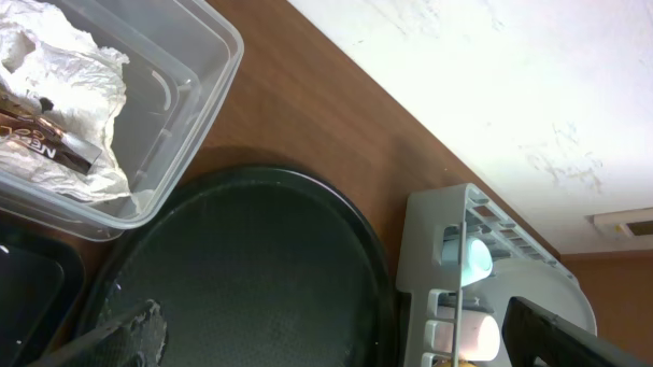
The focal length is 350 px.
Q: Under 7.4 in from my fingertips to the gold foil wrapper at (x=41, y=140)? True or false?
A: false
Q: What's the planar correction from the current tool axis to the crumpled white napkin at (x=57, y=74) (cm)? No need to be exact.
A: Go 20 cm left and 4 cm up.
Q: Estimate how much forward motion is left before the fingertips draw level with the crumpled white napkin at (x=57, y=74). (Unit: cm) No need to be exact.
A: Close to 19 cm.
